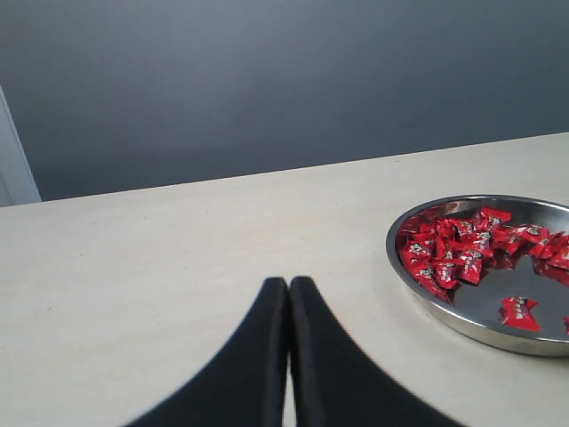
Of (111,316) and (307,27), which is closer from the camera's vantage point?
(111,316)

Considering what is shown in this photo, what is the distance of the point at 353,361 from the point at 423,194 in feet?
1.898

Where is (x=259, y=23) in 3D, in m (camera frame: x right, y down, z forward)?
(-0.045, -0.325, 0.841)

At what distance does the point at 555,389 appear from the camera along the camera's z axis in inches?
12.88

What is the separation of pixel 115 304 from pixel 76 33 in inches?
22.58

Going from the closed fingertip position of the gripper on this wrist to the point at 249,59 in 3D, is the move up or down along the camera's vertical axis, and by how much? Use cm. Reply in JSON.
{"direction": "up", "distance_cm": 29.9}

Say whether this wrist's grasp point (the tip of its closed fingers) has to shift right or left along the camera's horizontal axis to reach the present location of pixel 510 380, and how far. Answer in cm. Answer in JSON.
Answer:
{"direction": "right", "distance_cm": 17.2}

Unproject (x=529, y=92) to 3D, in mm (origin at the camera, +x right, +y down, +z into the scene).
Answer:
(558, -228, 1001)

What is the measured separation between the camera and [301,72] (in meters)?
0.903

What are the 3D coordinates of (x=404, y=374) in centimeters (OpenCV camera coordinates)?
(9.5, 14.2, 34.7)

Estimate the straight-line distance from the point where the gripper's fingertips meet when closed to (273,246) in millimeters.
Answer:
407

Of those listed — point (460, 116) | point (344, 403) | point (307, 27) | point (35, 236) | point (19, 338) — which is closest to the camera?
point (344, 403)

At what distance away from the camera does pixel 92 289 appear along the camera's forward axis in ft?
1.543

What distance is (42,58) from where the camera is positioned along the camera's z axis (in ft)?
2.665

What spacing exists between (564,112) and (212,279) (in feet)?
3.158

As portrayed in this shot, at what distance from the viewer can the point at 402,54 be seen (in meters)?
0.924

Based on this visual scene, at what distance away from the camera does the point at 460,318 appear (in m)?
0.353

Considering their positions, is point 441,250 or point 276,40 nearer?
point 441,250

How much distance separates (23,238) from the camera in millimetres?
576

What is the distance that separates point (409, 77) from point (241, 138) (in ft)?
1.267

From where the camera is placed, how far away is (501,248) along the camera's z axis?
473mm

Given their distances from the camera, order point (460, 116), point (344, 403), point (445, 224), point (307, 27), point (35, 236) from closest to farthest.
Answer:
point (344, 403) < point (445, 224) < point (35, 236) < point (307, 27) < point (460, 116)

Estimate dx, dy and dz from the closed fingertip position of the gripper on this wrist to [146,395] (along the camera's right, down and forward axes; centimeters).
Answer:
(-10.8, 12.5, 22.5)

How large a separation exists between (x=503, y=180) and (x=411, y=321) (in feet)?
1.168

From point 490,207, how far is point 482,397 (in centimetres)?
24.8

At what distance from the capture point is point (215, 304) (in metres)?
0.436

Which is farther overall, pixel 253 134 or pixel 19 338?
pixel 253 134
